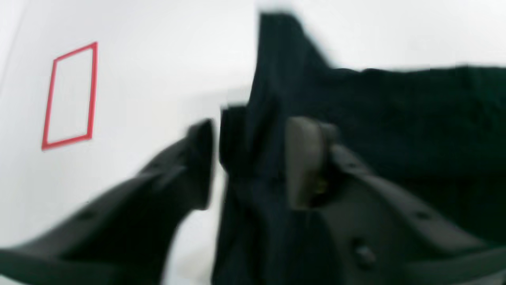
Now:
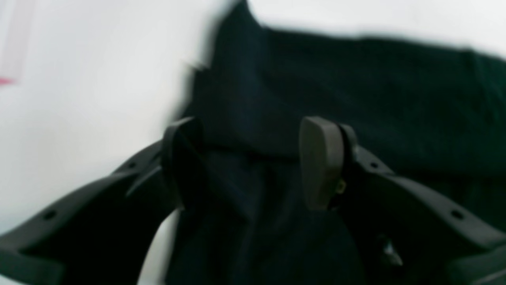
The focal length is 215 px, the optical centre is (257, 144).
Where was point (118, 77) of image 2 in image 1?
[160, 121]
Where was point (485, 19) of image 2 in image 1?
[483, 24]
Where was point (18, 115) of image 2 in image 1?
[87, 161]
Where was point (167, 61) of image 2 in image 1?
[197, 103]
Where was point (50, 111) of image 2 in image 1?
[111, 154]
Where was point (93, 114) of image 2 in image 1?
[144, 153]
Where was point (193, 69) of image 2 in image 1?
[220, 107]
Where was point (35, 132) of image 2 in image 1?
[102, 173]
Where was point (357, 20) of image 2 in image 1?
[358, 44]
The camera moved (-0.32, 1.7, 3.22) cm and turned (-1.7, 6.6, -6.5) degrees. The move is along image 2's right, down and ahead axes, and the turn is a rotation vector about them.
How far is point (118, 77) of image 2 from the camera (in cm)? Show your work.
Match in image 1: (160, 121)
Lens distortion: small
Without the rotation = (160, 121) rotated by (1.7, -6.6, 6.5) degrees = (132, 100)
Parallax in y = 100 − 77 = 23 px
Pixels from centre = 100 − 144 = -44 px
Depth = (focal length × move down − pixels from centre × move ahead) / parallax = (215 × 1.7 − (-44) × 3.22) / 23 = (365.5 − (-141.68)) / 23 = 507.18 / 23 = 22.1 cm
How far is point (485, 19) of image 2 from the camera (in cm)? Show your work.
Match in image 1: (483, 24)
Lens distortion: too large to triangulate
Estimated depth ≈ 19.4 cm
